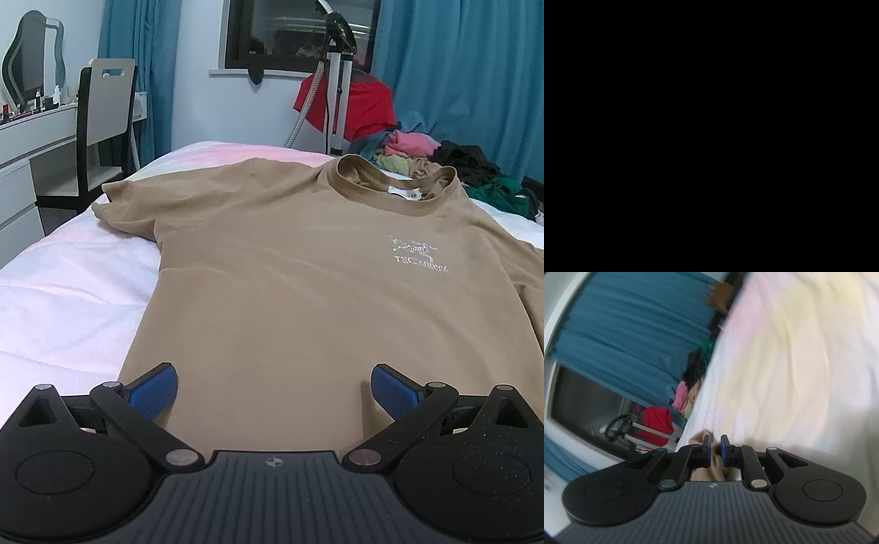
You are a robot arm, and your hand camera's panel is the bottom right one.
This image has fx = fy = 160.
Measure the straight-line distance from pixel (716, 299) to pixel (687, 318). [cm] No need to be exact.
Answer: About 36 centimetres apart.
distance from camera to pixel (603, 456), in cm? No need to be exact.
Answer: About 139 centimetres from the camera.
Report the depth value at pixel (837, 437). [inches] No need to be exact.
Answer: 3 inches or so.
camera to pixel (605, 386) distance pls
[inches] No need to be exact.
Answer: Roughly 48 inches.
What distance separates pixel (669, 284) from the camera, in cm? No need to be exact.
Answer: It's about 129 centimetres away.
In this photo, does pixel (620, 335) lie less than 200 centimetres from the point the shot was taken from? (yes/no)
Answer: yes
